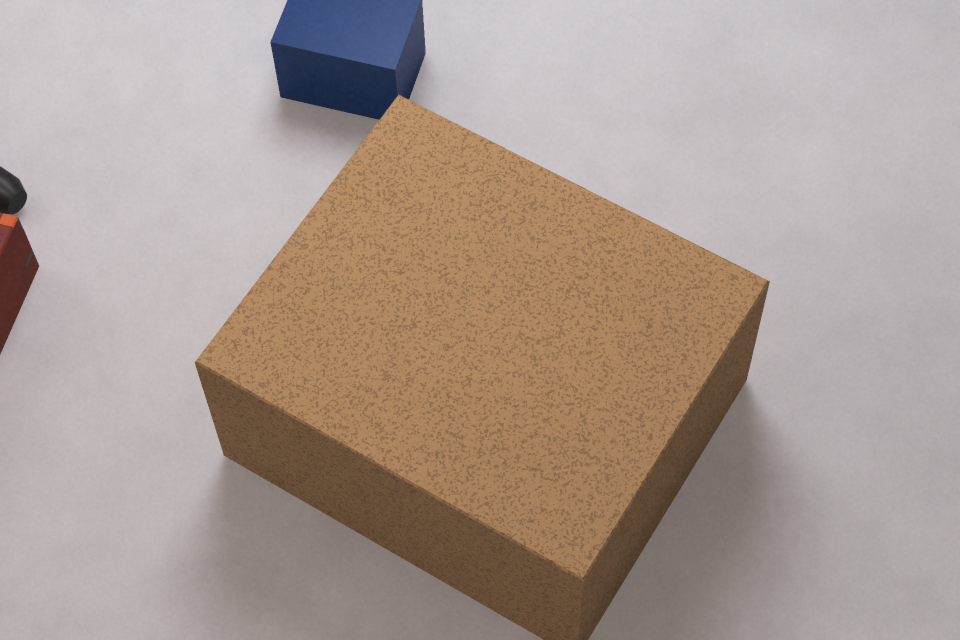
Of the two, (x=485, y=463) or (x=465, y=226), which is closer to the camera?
(x=485, y=463)

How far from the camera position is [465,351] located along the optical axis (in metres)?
0.76

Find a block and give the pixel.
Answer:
[349, 53]

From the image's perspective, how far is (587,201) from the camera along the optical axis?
78.8cm

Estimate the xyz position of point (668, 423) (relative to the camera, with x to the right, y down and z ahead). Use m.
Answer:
(0.071, 0.039, 0.740)

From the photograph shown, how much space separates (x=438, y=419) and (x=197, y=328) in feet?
0.55

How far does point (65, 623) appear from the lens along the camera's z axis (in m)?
0.80

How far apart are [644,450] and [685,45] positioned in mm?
269

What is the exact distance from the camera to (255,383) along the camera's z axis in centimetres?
75.1

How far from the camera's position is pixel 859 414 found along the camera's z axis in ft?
2.75

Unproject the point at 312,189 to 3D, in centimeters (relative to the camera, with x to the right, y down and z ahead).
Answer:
(-7.7, -6.0, 89.7)

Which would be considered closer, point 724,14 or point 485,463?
point 485,463

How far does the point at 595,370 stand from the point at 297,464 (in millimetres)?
129

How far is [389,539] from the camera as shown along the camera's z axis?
2.620 ft

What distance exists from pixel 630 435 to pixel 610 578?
0.212 feet

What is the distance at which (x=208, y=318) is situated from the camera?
866mm

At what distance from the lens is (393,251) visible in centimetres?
77.8

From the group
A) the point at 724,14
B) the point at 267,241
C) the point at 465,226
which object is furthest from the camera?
the point at 724,14
